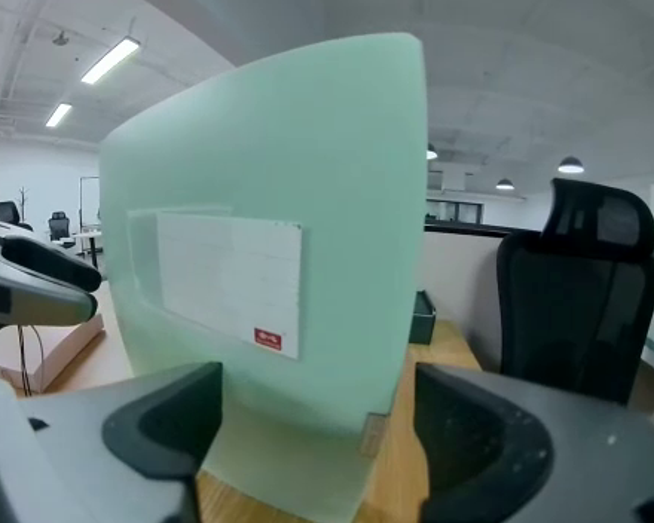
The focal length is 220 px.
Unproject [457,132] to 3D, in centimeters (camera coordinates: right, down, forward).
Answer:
(264.8, -254.3, 378.8)

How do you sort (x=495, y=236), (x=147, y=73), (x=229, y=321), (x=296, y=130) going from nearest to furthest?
1. (x=296, y=130)
2. (x=229, y=321)
3. (x=495, y=236)
4. (x=147, y=73)

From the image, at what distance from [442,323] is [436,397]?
553 millimetres

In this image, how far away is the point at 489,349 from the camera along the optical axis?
20.50 inches

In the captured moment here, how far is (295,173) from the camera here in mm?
63

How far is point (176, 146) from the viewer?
8.3cm

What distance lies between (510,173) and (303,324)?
21.500 feet

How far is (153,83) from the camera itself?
8.055 feet

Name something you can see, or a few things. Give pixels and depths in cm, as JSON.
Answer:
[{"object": "box", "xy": [271, 250], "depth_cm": 7.1}]

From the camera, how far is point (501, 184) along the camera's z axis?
14.906ft

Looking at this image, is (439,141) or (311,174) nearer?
(311,174)

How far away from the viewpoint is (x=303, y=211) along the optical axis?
6.5 cm

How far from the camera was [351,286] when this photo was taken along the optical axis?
0.247 ft

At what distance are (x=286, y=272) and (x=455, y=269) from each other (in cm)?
56.7

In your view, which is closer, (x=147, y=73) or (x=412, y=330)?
(x=412, y=330)

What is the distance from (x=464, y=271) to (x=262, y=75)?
0.60 m

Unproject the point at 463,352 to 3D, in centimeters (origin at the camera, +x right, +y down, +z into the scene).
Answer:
(28.5, 19.1, 41.6)

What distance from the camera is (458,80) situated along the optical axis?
2523 mm
